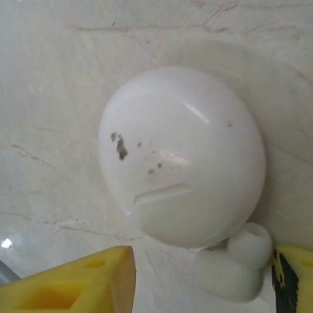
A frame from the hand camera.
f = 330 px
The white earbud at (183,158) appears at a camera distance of 3 in.
